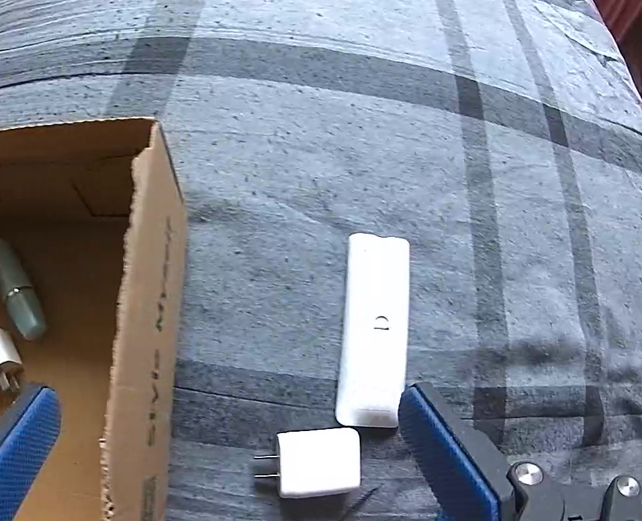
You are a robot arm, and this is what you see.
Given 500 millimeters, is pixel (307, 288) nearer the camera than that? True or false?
True
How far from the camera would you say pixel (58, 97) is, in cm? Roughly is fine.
Roughly 31 centimeters
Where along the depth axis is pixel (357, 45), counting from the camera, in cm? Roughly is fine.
Roughly 37 centimeters
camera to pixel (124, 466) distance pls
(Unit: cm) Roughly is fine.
Roughly 14 centimeters
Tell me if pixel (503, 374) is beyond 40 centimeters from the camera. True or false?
False
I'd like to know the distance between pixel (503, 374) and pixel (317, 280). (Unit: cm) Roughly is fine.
Roughly 16 centimeters
